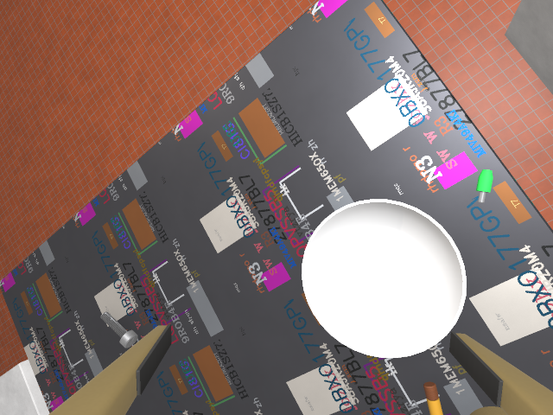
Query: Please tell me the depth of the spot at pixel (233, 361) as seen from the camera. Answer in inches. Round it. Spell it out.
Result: eighteen inches
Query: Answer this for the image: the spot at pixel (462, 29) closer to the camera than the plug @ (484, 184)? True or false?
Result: false
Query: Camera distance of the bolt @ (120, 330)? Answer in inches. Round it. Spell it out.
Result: twenty inches
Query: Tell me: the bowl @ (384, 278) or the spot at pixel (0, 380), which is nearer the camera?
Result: the bowl @ (384, 278)
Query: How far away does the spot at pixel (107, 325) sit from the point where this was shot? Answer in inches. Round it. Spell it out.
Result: twenty-one inches
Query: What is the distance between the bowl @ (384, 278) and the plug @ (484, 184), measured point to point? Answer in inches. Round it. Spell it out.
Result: five inches
